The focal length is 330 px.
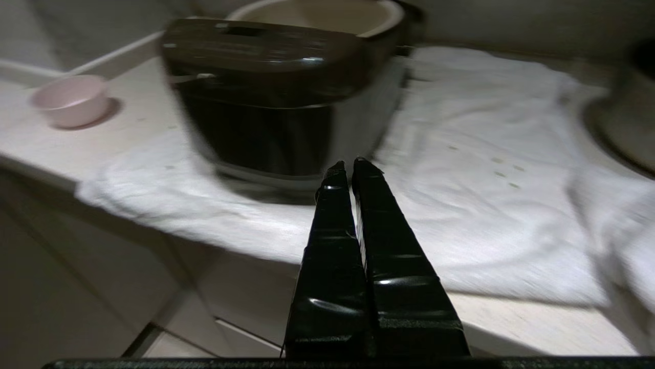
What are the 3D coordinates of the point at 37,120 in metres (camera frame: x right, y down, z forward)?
(-0.539, -0.124, 0.603)

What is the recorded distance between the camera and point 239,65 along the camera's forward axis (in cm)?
29.2

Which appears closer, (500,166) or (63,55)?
(500,166)

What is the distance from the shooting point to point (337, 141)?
34.2 cm

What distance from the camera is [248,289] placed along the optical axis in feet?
1.707

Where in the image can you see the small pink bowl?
(69, 100)

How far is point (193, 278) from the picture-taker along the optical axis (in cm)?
60.1

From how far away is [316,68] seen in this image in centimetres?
28.6

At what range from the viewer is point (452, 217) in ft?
1.269

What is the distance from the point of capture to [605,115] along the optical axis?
510mm

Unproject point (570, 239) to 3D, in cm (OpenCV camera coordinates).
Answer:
(26.0, 5.6, 35.1)

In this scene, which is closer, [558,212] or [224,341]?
[558,212]

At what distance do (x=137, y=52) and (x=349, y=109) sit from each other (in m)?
0.677

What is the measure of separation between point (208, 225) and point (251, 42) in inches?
8.56

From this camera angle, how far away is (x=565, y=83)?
56.9 cm

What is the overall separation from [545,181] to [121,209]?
56.6 cm

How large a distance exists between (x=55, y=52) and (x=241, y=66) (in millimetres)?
574

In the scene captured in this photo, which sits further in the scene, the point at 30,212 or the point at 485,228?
the point at 30,212

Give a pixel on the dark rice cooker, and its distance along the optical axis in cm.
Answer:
(266, 91), 29.7 cm
